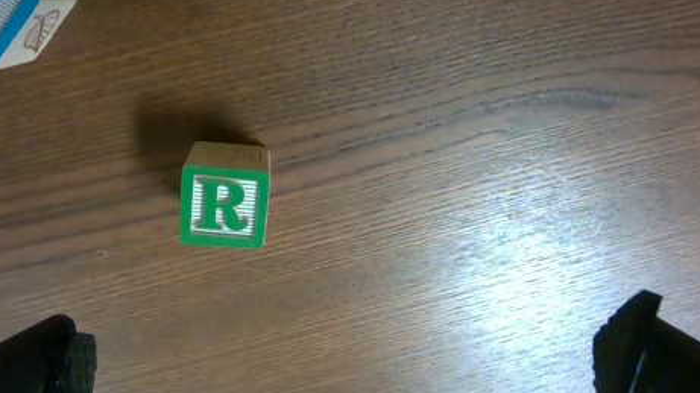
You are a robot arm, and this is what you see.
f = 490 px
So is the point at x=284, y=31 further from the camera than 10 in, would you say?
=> No.
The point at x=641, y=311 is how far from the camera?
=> It's 0.092 m away.
